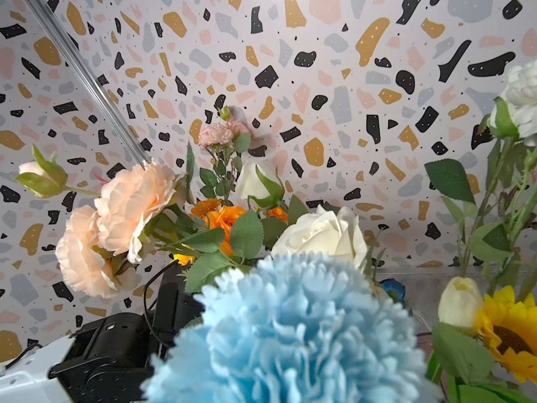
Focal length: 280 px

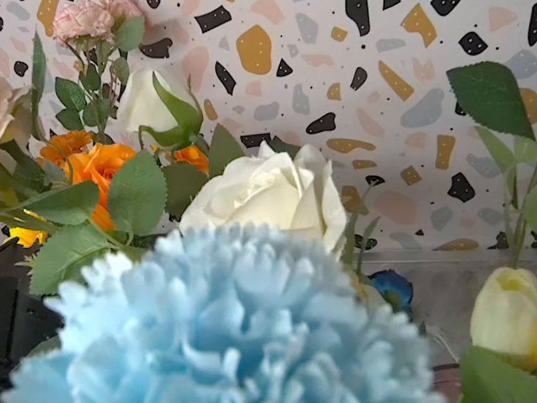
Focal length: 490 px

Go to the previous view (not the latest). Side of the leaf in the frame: right.
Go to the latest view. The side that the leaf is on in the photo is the right.
